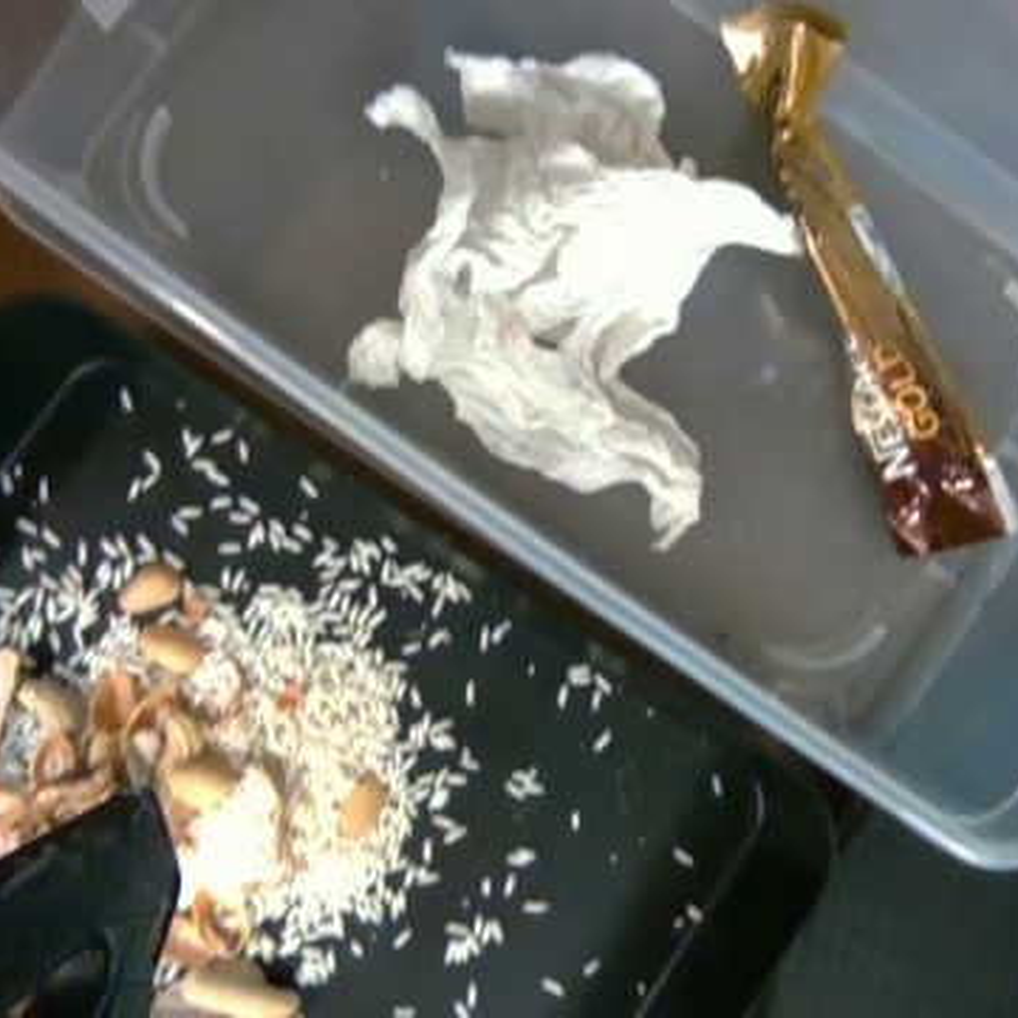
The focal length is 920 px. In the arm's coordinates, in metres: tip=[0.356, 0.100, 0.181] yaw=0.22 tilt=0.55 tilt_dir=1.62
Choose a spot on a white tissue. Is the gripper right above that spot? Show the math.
White tissue: pixel (572, 241)
Going straight down, the gripper lands at: (560, 674)
Offset right in the picture ~ 0.000 m
Offset up in the picture ~ 0.117 m
Picture right, in the arm's axes = (cos(yaw), sin(yaw)) = (cos(0.22), sin(0.22)) = (0.976, 0.218)
Picture up, in the arm's axes = (-sin(yaw), cos(yaw)) = (-0.218, 0.976)
Move = offset right * picture right + offset up * picture up = 0.000 * (0.976, 0.218) + 0.117 * (-0.218, 0.976) = (-0.026, 0.114) m
New position = tip + move = (0.356, 0.100) + (-0.026, 0.114) = (0.330, 0.214) m
Length of the move = sqrt((-0.026)**2 + 0.114**2) = 0.117 m
Lined up (within 0.02 m)? 0.117 >= 0.02, so no
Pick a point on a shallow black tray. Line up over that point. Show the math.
Shallow black tray: pixel (12, 419)
Going straight down, the gripper lands at: (560, 674)
Offset right in the picture ~ -0.161 m
Offset up in the picture ~ 0.073 m
Picture right, in the arm's axes = (cos(yaw), sin(yaw)) = (cos(0.22), sin(0.22)) = (0.976, 0.218)
Picture up, in the arm's axes = (-sin(yaw), cos(yaw)) = (-0.218, 0.976)
Move = offset right * picture right + offset up * picture up = -0.161 * (0.976, 0.218) + 0.073 * (-0.218, 0.976) = (-0.173, 0.036) m
New position = tip + move = (0.356, 0.100) + (-0.173, 0.036) = (0.183, 0.136) m
Length of the move = sqrt((-0.173)**2 + 0.036**2) = 0.177 m
Lined up already (within 0.02 m)? 0.177 >= 0.02, so no
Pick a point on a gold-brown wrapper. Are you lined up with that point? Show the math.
Gold-brown wrapper: pixel (948, 504)
Going straight down, the gripper lands at: (560, 674)
Offset right in the picture ~ 0.112 m
Offset up in the picture ~ 0.052 m
Picture right, in the arm's axes = (cos(yaw), sin(yaw)) = (cos(0.22), sin(0.22)) = (0.976, 0.218)
Picture up, in the arm's axes = (-sin(yaw), cos(yaw)) = (-0.218, 0.976)
Move = offset right * picture right + offset up * picture up = 0.112 * (0.976, 0.218) + 0.052 * (-0.218, 0.976) = (0.098, 0.075) m
New position = tip + move = (0.356, 0.100) + (0.098, 0.075) = (0.454, 0.175) m
Length of the move = sqrt(0.098**2 + 0.075**2) = 0.123 m
Lined up (within 0.02 m)? 0.123 >= 0.02, so no
